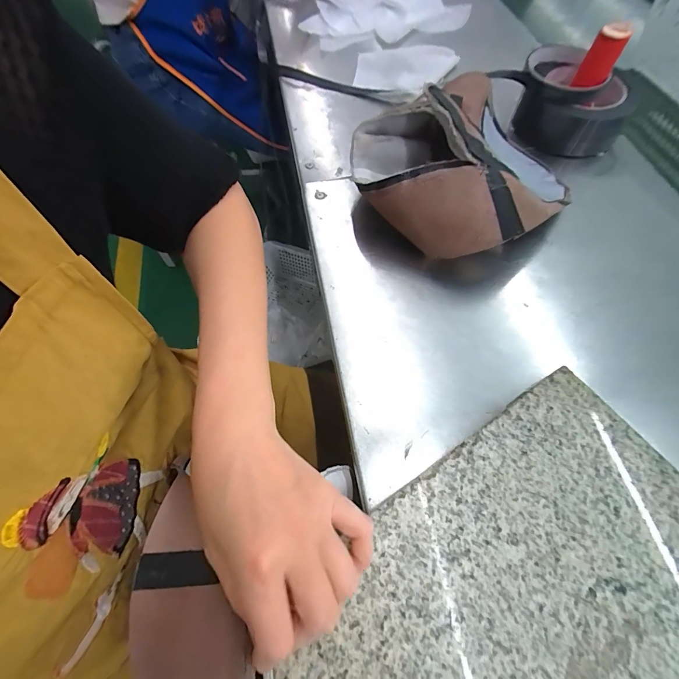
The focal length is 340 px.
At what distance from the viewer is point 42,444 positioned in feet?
0.467

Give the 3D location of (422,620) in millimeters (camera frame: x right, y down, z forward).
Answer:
(48, 163, 196)

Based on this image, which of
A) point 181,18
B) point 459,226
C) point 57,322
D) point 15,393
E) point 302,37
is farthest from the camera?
point 181,18

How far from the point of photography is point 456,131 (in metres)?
0.274

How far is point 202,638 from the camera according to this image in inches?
7.42

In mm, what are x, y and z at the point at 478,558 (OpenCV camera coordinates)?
(86, 135, 209)

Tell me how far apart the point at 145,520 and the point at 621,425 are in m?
0.344

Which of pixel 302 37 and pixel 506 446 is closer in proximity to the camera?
pixel 506 446

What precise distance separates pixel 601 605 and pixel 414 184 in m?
0.312

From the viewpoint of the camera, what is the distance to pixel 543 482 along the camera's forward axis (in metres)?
0.226

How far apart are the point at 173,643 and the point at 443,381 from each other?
581 millimetres

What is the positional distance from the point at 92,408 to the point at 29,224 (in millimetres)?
86

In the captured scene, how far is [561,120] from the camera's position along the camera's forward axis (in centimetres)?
39.2

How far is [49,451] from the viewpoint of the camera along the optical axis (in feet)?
0.475

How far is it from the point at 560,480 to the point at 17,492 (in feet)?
0.963

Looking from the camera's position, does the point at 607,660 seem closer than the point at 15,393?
No

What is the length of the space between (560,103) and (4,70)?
1.578 feet

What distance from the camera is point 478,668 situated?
186mm

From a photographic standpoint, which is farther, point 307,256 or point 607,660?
point 307,256

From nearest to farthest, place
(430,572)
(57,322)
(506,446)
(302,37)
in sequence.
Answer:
1. (57,322)
2. (430,572)
3. (506,446)
4. (302,37)

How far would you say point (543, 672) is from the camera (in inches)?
7.27

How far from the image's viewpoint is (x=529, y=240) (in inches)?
13.38

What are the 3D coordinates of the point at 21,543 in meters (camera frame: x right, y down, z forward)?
(-0.132, 0.085, 0.140)
